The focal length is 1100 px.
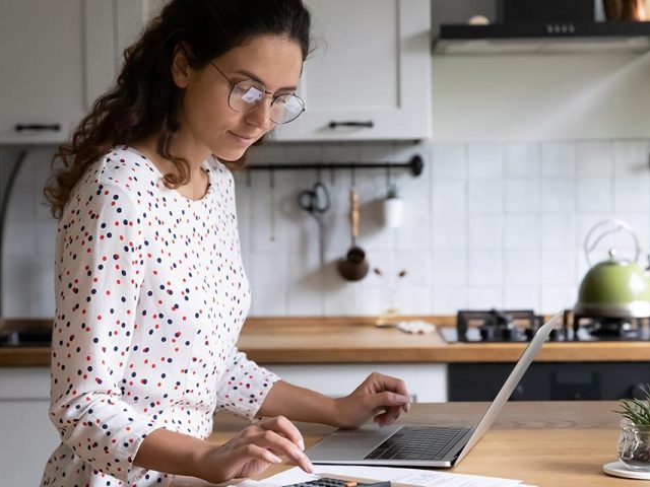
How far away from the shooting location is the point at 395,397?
1879mm

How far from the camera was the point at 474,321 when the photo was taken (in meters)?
3.62

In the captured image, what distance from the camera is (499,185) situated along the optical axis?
367 centimetres

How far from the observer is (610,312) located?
3175mm

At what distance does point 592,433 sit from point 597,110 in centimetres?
204

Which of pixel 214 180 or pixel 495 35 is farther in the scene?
pixel 495 35

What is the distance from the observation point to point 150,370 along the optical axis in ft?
5.12

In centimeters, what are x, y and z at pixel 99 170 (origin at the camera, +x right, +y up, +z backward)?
(-32, 10, -153)

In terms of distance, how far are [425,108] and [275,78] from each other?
5.59 ft

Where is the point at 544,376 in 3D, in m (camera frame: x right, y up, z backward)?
(0.61, -0.37, -3.06)

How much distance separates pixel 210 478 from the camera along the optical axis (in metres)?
1.38

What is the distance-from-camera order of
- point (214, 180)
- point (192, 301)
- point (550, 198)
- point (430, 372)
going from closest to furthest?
point (192, 301), point (214, 180), point (430, 372), point (550, 198)

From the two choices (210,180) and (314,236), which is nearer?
(210,180)

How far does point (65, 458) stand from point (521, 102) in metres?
2.42

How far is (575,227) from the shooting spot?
3664 millimetres

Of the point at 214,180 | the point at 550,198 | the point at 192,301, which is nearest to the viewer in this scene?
the point at 192,301

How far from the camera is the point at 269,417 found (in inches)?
77.4

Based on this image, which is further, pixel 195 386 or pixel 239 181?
pixel 239 181

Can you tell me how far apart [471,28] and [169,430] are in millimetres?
2063

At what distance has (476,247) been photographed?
3.69 meters

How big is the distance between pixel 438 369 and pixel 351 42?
1.01 metres

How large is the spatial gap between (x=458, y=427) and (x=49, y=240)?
2242 millimetres

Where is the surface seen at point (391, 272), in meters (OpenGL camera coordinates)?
(0.22, -0.10, -3.71)
